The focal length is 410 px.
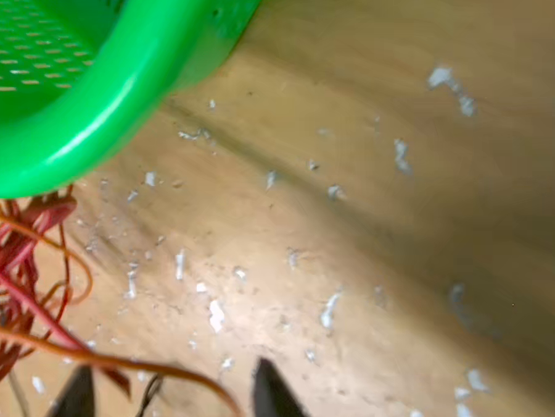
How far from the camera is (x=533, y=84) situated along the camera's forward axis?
5.27 inches

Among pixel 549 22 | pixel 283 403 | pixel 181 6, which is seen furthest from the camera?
pixel 549 22

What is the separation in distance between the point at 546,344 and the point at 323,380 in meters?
0.06

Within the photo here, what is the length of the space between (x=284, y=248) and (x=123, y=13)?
0.351ft

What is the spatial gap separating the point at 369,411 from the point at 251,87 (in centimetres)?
11.0

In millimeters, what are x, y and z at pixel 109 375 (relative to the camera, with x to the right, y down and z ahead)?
(-80, 74, 193)

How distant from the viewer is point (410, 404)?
5.99 inches

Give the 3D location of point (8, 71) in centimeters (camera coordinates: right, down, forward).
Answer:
(-8.8, -4.1, 11.5)

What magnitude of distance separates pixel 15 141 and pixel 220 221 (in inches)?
3.83

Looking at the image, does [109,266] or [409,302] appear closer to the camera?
[409,302]

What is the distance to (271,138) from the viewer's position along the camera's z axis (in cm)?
15.9

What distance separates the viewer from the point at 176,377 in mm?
180

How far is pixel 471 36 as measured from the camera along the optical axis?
137 millimetres

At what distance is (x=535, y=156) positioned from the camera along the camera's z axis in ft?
0.45

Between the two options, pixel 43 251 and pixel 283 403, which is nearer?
pixel 283 403

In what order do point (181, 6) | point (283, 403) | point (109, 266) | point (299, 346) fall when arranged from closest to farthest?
point (181, 6)
point (283, 403)
point (299, 346)
point (109, 266)

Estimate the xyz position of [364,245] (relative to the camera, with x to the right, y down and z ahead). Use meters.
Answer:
(0.026, 0.010, 0.152)

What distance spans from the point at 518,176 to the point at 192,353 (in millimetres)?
126

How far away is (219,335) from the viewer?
0.565 feet

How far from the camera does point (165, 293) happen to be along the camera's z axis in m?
0.18

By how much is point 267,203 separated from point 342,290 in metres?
0.04

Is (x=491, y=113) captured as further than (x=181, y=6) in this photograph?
Yes

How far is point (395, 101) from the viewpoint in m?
0.14
